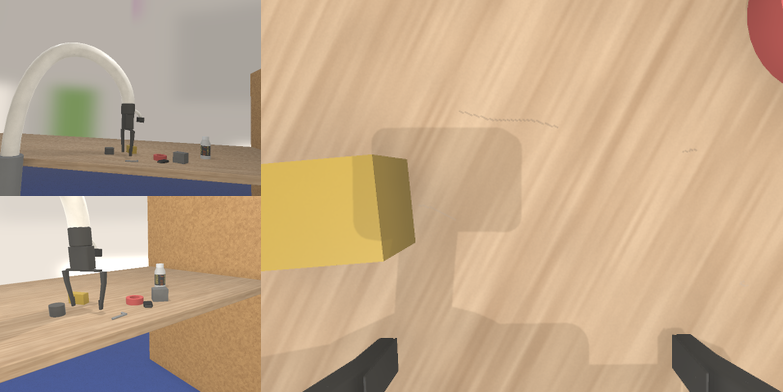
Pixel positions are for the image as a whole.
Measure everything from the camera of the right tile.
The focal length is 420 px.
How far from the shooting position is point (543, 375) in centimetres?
15.0

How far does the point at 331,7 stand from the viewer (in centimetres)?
14.5

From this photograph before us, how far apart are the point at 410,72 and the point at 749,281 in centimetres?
13.8

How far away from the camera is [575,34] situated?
14.4cm

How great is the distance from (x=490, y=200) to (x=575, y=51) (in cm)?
5.8

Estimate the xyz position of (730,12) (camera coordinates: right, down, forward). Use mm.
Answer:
(70, -62, 143)

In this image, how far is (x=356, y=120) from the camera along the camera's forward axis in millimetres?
146

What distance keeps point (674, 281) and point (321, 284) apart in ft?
0.411

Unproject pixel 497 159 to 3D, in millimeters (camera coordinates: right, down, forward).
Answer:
(-8, -13, 146)

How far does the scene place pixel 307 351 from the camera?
0.150m

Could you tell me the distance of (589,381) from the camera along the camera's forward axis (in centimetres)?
15.0

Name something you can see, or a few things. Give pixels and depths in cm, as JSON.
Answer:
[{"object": "block", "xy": [310, 213], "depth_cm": 11.5}]

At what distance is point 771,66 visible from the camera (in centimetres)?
14.1

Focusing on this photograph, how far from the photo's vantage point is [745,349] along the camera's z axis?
0.148m

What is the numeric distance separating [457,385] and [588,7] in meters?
0.140
